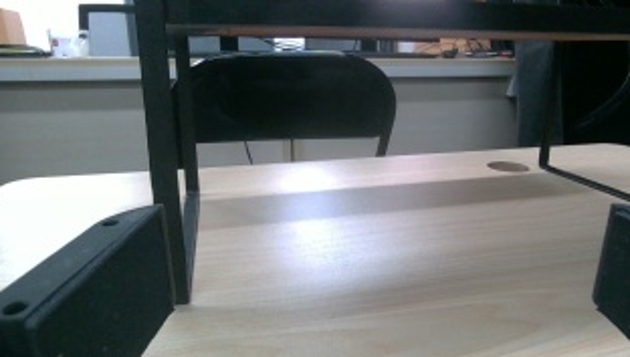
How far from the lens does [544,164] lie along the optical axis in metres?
0.621

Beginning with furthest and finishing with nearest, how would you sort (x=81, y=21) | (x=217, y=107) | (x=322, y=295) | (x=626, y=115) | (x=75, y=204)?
(x=81, y=21)
(x=626, y=115)
(x=217, y=107)
(x=75, y=204)
(x=322, y=295)

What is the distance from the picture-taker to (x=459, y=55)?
5.851 ft

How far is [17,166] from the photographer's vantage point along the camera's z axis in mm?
1334

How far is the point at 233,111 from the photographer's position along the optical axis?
77.3 cm

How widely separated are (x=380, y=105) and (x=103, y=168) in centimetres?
99.4

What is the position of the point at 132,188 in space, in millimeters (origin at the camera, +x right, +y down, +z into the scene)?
(-225, 13, 555)

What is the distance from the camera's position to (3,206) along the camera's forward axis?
0.496m

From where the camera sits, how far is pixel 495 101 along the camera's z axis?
66.43 inches

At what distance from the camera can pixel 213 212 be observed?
0.466 metres

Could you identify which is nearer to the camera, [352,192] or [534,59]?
[352,192]

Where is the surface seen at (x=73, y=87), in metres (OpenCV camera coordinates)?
(-0.713, -0.269, 1.343)

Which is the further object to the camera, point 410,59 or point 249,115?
point 410,59

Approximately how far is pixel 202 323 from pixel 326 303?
0.259 ft

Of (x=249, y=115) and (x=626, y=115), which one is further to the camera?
(x=626, y=115)

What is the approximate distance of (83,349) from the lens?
66 mm

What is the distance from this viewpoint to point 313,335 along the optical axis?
257 millimetres

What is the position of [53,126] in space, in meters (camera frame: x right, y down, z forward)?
(-0.774, -0.155, 1.343)

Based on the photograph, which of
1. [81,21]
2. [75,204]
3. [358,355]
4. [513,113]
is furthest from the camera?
[81,21]

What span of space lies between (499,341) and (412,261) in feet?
0.365

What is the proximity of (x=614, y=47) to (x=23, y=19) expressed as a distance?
3609 mm

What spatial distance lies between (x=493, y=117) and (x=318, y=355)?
165.6cm

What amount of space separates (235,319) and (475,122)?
1596 millimetres
